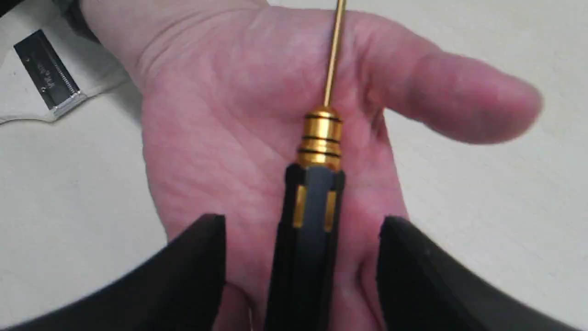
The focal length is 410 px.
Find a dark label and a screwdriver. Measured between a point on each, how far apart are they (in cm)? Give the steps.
Dark label: pixel (45, 73), depth ≈ 35.1 cm
Screwdriver: pixel (317, 138), depth ≈ 11.7 cm
Offset in the image plane ≈ 22.7 cm
Depth offset = 35.1 − 11.7 = 23.4 cm
Total distance = √(offset in the image plane² + depth offset²) = √(22.7² + 23.4²) = 32.6 cm
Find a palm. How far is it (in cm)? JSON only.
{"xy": [221, 115], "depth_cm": 13.2}
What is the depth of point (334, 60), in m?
0.115
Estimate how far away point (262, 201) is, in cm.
12.6
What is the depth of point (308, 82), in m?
0.120
